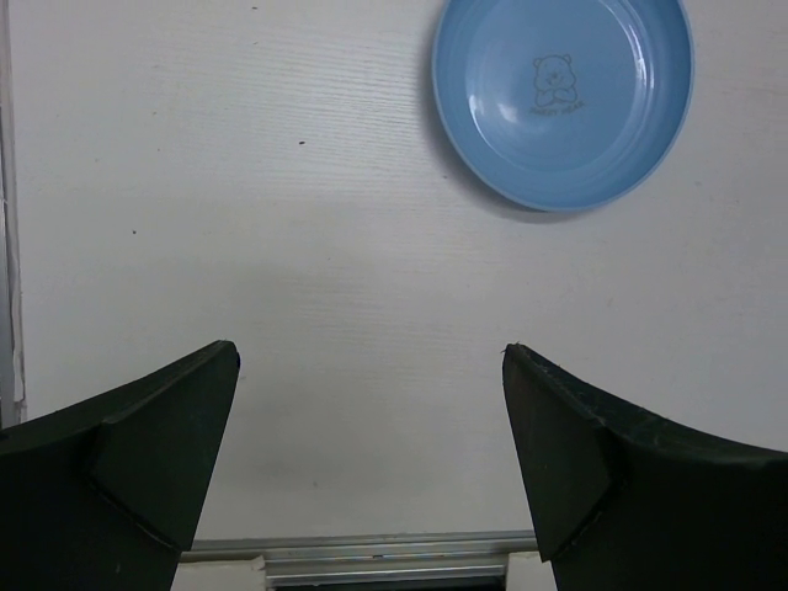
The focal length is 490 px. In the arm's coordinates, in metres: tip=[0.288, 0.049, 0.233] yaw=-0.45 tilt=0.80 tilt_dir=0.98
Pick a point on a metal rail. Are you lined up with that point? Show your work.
Metal rail: pixel (383, 568)
Spot straight below the gripper: (336, 294)
Offset right in the picture: about 0.039 m
Offset up in the picture: about -0.235 m
Picture right, in the arm's axes = (cos(yaw), sin(yaw)) = (cos(-0.45), sin(-0.45)) = (0.900, -0.435)
Picture up, in the arm's axes = (-sin(yaw), cos(yaw)) = (0.435, 0.900)
Move = offset right * picture right + offset up * picture up = 0.039 * (0.900, -0.435) + (-0.235) * (0.435, 0.900) = (-0.067, -0.228) m
Goal = tip + move = (0.288, 0.049) + (-0.067, -0.228) = (0.221, -0.179) m
Distance to move = sqrt((-0.067)^2 + (-0.228)^2) = 0.238 m
Lined up (within 0.02 m)? 0.238 >= 0.02, so no
